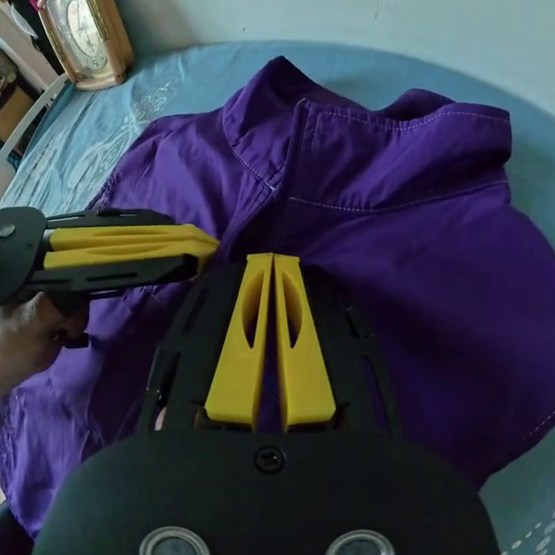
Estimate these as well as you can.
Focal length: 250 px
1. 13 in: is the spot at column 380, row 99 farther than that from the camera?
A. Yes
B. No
B
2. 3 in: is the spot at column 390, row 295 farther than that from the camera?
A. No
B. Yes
B
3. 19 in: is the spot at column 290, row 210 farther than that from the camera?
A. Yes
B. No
B
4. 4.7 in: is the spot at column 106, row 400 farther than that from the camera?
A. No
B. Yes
B
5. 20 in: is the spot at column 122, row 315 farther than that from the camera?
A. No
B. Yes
A
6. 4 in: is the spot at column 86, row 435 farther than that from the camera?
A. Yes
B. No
A
